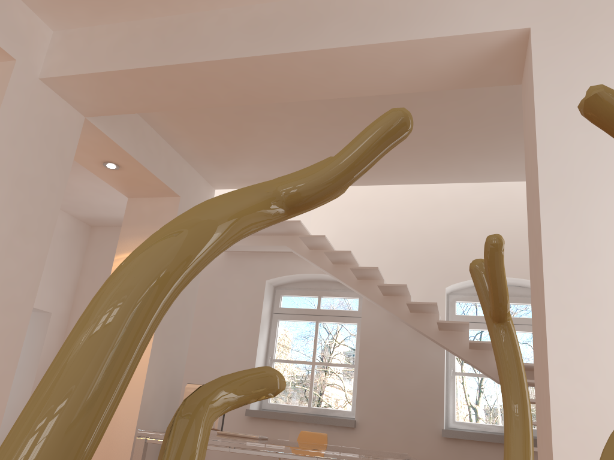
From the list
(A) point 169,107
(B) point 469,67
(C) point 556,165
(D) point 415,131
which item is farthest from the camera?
(D) point 415,131

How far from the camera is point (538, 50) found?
271 centimetres

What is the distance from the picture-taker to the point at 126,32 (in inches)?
141

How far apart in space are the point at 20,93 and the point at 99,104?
0.54 m

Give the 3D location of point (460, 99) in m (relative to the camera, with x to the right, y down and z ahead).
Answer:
(1.18, -1.01, 4.10)

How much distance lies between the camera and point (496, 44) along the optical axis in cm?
291

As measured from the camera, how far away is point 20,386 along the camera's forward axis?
278 inches

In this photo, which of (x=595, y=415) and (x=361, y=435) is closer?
(x=595, y=415)

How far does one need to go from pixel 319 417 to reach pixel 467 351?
1902 mm

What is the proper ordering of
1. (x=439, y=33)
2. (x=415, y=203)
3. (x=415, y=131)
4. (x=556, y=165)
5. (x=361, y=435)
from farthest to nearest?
(x=415, y=203) → (x=361, y=435) → (x=415, y=131) → (x=439, y=33) → (x=556, y=165)

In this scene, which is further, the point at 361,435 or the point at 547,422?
the point at 361,435

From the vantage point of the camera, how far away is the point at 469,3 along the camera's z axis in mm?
2923

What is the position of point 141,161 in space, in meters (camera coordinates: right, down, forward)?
(-1.51, -0.62, 4.83)

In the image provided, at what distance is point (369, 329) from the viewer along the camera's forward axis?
21.0 ft

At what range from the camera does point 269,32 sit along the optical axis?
10.6 feet

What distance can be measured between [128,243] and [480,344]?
11.9 ft

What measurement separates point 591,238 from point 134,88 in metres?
2.97

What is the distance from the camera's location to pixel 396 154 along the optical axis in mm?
5028

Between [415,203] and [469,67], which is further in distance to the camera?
[415,203]

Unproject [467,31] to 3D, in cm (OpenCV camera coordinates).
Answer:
(87, -107, 286)

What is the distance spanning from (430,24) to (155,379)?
3929 mm

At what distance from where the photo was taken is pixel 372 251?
675 centimetres

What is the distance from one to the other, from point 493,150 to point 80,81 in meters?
3.44
